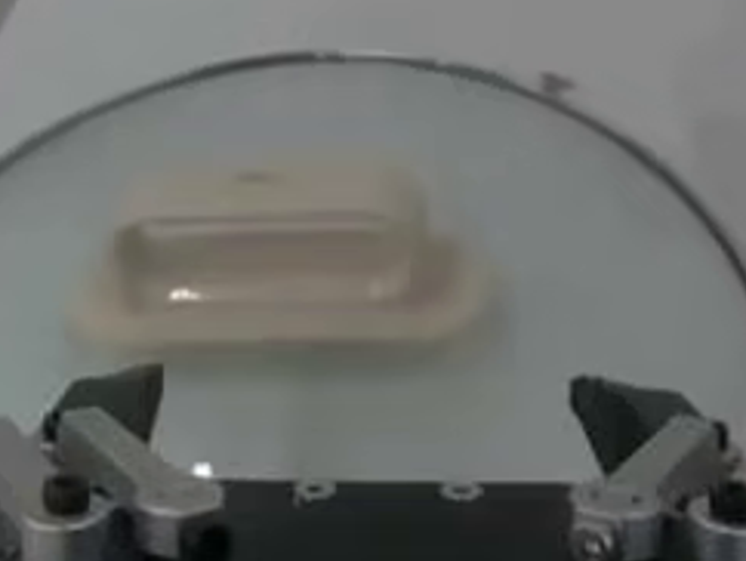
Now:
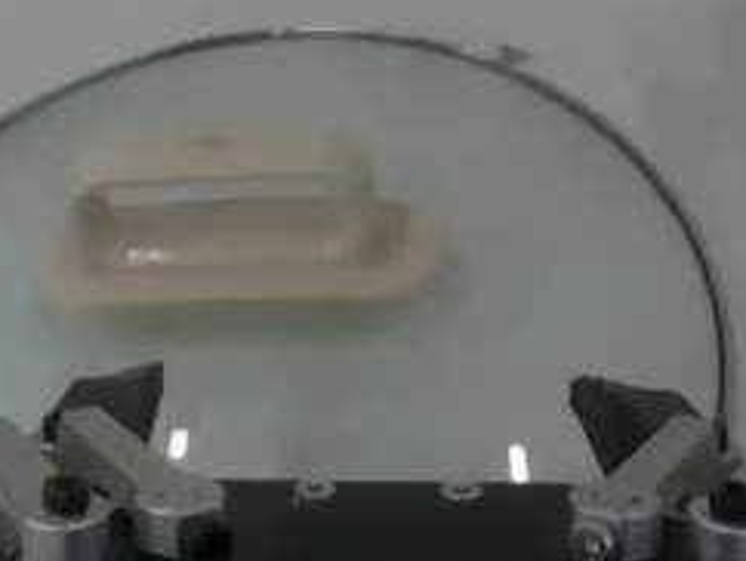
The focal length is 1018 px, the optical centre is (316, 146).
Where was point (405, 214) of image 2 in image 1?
[455, 253]
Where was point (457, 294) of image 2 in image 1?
[504, 334]
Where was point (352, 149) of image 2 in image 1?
[405, 186]
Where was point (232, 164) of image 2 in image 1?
[281, 200]
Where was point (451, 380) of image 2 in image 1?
[499, 425]
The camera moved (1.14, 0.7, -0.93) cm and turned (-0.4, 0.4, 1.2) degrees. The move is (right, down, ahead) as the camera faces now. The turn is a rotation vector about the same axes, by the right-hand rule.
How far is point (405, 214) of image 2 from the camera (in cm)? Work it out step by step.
Match in image 1: (455, 253)
Lens distortion: small
With the camera's turn undone = (455, 253) rotated by (0.4, -0.4, -1.2) degrees = (450, 243)
Disparity in x = 450 - 405 = 45 px
Pixels from centre = 450 - 316 = 134 px
Depth = (focal length * move right - pixels from centre * move ahead) / disparity = (1018 * 1.14 - 134 * (-0.93)) / 45 = (1160.52 - (-124.62)) / 45 = 1285.14 / 45 = 28.6 cm
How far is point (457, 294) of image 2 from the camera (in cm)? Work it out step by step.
Match in image 1: (504, 334)
Lens distortion: small
With the camera's turn undone = (504, 334) rotated by (0.4, -0.4, -1.2) degrees = (500, 323)
Disparity in x = 500 - 457 = 43 px
Pixels from centre = 500 - 316 = 184 px
Depth = (focal length * move right - pixels from centre * move ahead) / disparity = (1018 * 1.14 - 184 * (-0.93)) / 43 = (1160.52 - (-171.12)) / 43 = 1331.64 / 43 = 31.0 cm
